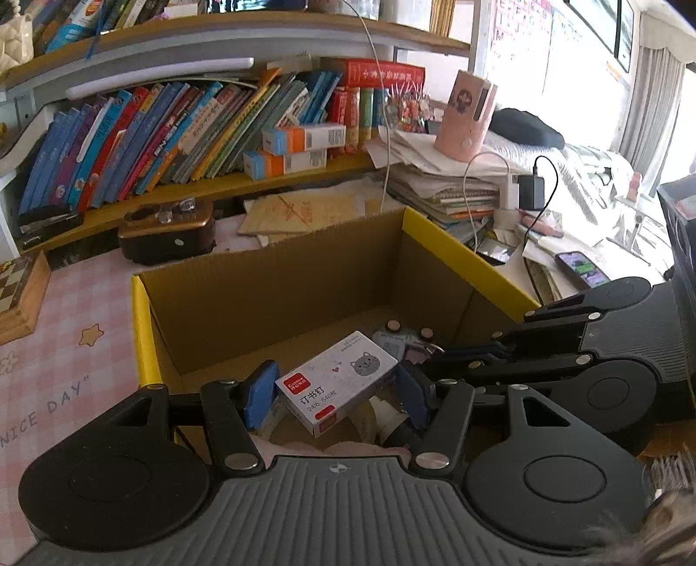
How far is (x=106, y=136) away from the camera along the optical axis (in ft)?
1.26

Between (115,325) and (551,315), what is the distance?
404 mm

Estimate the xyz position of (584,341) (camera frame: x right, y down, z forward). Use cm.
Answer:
(11.6, 2.4, 11.8)

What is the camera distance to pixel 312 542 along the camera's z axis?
0.04 metres

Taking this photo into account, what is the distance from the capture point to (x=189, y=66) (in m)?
0.38

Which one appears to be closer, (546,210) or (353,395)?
(353,395)

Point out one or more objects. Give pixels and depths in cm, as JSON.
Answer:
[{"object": "cardboard box", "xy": [279, 301], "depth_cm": 27.2}]

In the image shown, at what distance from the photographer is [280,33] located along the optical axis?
0.42m

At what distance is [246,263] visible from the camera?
0.23 m

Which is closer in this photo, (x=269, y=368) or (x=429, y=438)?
(x=429, y=438)

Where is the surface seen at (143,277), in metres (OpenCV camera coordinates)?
(-0.132, -0.009, 0.196)

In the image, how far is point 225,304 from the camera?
24.6cm

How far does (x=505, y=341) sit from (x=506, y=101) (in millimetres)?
1329

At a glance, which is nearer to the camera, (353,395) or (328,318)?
(353,395)

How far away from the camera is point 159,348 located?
0.665 feet

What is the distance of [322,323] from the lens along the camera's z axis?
32.0 centimetres

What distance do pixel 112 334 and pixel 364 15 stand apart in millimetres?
583

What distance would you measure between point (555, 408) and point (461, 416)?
1.15 inches
